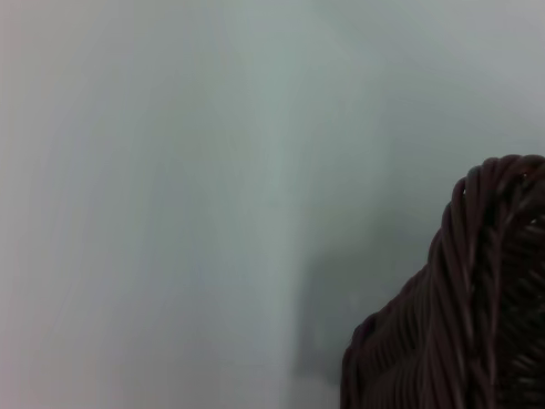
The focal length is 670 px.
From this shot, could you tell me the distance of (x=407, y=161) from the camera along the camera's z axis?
13.16 inches

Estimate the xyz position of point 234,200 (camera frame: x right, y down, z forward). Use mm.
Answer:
(-17, -2, 295)

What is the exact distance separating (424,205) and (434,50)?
0.088 m

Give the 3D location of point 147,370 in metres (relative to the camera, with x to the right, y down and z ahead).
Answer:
(-0.049, 0.065, 0.264)

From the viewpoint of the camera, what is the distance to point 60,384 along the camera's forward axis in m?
0.253

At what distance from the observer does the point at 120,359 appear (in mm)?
262

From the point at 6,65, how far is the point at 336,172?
0.500 ft

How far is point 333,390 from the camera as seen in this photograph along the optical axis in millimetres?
285

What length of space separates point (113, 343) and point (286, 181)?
0.103 m

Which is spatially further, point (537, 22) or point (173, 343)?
point (537, 22)

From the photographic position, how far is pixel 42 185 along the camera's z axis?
0.888ft

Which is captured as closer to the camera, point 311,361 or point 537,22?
point 311,361

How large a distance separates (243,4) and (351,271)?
0.450 ft

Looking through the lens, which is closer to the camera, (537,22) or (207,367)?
(207,367)

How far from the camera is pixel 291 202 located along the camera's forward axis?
30.4 cm

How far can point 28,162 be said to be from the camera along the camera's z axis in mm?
271

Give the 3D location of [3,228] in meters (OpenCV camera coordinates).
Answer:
(-0.105, 0.010, 0.262)

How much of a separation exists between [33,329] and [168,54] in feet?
0.435

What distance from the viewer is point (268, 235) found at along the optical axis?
0.969 ft

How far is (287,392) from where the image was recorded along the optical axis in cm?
27.9

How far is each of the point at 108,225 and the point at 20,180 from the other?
0.039 m
